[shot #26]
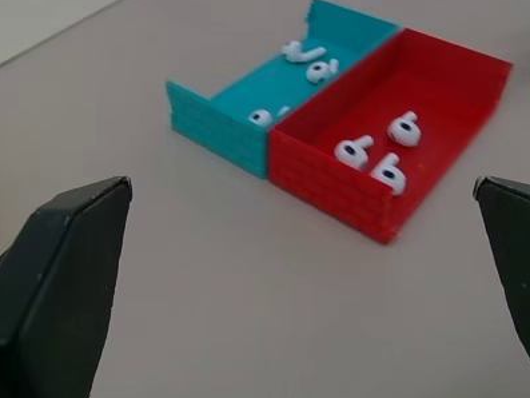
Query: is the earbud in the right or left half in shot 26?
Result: Right
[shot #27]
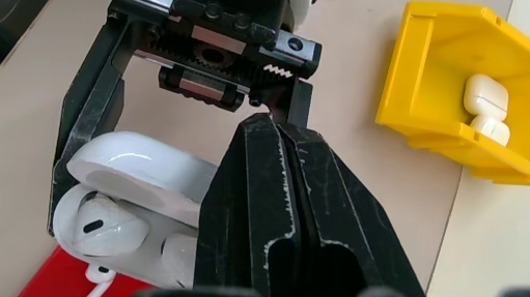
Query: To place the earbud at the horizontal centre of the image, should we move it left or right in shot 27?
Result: Right
